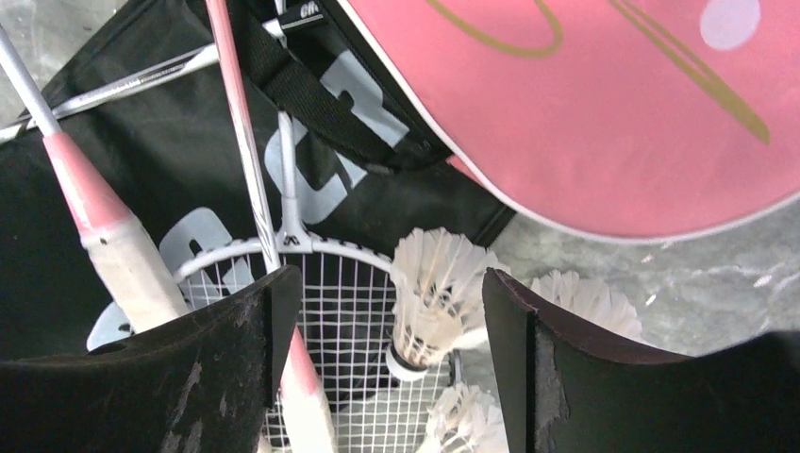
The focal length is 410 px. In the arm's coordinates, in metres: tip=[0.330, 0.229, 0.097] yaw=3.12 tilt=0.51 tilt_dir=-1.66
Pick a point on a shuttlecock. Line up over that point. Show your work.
Shuttlecock: pixel (440, 264)
Spot straight below the gripper: (392, 208)
Gap right in the image ≈ 0.023 m
Gap up in the image ≈ -0.016 m
Image right, in the arm's axes = (cos(yaw), sin(yaw)) = (cos(3.12), sin(3.12)) = (-1.000, 0.022)
Image up, in the arm's axes = (-sin(yaw), cos(yaw)) = (-0.022, -1.000)
Move = gap right * image right + gap up * image up = 0.023 * (-1.000, 0.022) + (-0.016) * (-0.022, -1.000) = (-0.023, 0.017) m
Goal = tip + move = (0.330, 0.229) + (-0.023, 0.017) = (0.307, 0.246) m
Distance to move = sqrt((-0.023)^2 + 0.017^2) = 0.029 m
Lined up already (within 0.02 m)? 0.029 >= 0.02, so no
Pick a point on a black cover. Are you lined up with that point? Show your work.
Black cover: pixel (157, 141)
Spot straight below the gripper: (392, 208)
Gap right in the image ≈ -0.117 m
Gap up in the image ≈ 0.038 m
Image right, in the arm's axes = (cos(yaw), sin(yaw)) = (cos(3.12), sin(3.12)) = (-1.000, 0.022)
Image up, in the arm's axes = (-sin(yaw), cos(yaw)) = (-0.022, -1.000)
Move = gap right * image right + gap up * image up = -0.117 * (-1.000, 0.022) + 0.038 * (-0.022, -1.000) = (0.116, -0.041) m
Goal = tip + move = (0.330, 0.229) + (0.116, -0.041) = (0.446, 0.188) m
Distance to move = sqrt(0.116^2 + (-0.041)^2) = 0.123 m
Lined up (within 0.02 m)? 0.123 >= 0.02, so no
